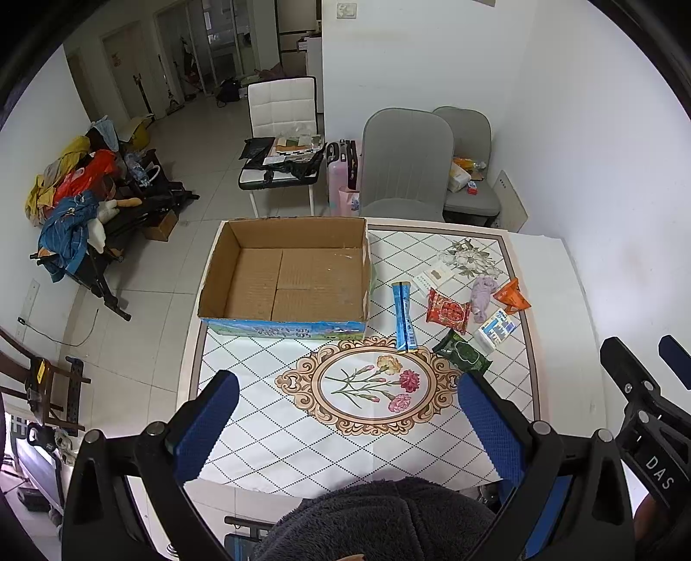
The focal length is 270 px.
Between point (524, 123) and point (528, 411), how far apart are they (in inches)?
49.10

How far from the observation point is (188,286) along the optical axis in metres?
1.44

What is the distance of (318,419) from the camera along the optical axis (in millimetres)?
483

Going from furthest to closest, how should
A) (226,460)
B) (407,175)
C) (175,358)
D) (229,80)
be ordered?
(229,80) → (175,358) → (407,175) → (226,460)

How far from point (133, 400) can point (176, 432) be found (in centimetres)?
170.0

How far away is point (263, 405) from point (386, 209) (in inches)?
37.30

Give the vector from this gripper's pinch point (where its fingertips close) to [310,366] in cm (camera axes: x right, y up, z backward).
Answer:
(-7.9, -11.7, -40.2)

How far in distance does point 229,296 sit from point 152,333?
46.21 inches

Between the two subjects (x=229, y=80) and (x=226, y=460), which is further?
(x=229, y=80)

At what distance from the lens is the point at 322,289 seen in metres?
0.61

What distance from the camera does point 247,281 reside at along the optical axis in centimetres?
61.2

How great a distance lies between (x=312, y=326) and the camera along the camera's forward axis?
1.523 feet

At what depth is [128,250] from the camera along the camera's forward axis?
1.57 metres

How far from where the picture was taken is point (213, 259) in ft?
1.74

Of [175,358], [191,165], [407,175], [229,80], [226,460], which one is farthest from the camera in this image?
[229,80]

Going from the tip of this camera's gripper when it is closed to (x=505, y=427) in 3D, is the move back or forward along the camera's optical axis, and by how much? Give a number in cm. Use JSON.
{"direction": "back", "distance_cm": 6.0}

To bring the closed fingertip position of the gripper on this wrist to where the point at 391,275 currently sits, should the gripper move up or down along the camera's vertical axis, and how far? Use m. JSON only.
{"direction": "up", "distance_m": 0.081}

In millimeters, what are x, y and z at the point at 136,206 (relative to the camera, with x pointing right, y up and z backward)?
(-1456, 604, -1300)

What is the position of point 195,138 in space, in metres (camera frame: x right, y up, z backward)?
(-1.810, 1.842, -2.331)

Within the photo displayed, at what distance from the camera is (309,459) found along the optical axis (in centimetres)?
44.4

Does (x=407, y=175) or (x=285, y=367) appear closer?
(x=285, y=367)

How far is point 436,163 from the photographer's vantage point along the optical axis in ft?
3.23

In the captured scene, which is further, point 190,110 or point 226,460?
point 190,110

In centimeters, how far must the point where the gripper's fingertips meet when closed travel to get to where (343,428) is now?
41.6

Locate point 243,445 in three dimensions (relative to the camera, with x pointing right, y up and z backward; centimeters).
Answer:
(-21.6, -31.1, -44.7)

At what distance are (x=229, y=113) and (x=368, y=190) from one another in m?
2.95

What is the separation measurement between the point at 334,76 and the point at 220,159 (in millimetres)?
1577
